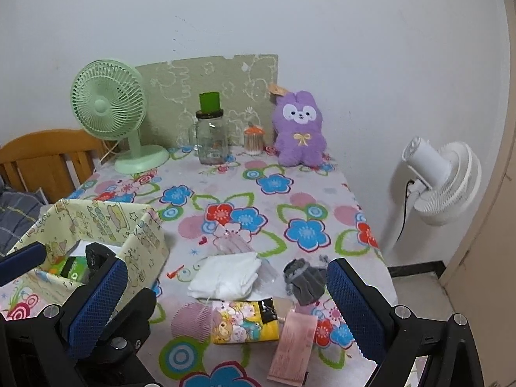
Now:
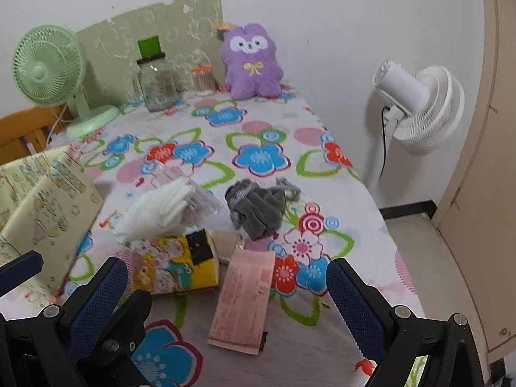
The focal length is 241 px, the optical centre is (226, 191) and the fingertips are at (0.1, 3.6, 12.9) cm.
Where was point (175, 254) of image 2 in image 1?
[248, 315]
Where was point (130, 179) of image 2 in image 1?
[192, 236]
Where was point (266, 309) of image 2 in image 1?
[309, 356]
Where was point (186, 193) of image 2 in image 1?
[257, 267]
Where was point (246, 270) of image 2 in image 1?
[297, 329]
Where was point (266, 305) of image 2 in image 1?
[310, 354]
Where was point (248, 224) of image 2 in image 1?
[301, 295]
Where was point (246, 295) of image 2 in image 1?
[297, 347]
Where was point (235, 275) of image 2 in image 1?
[289, 331]
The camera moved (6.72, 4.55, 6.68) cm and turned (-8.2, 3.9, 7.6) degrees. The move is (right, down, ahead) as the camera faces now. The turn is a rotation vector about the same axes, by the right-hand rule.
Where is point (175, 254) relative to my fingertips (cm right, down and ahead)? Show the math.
Match in image 1: (248, 315)
Lens distortion: too large to triangulate
Depth by eye ≈ 19.8 cm
Right of the camera ≈ -4.3 cm
Down from the camera ≈ 5.4 cm
Offset = (right, down, depth) - fingertips = (-4.3, 5.4, 19.8) - (0.1, 3.6, 12.9) = (-4.4, 1.8, 6.9) cm
Would closing now pinch that exact spot? no
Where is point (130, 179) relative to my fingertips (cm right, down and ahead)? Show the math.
Match in image 1: (192, 236)
Lens distortion: too large to triangulate
Depth by eye ≈ 34.6 cm
Right of the camera ≈ -14.5 cm
Down from the camera ≈ -1.8 cm
Offset = (right, down, depth) - fingertips = (-14.5, -1.8, 34.6) - (0.1, 3.6, 12.9) = (-14.6, -5.4, 21.7) cm
Would closing now pinch that exact spot? no
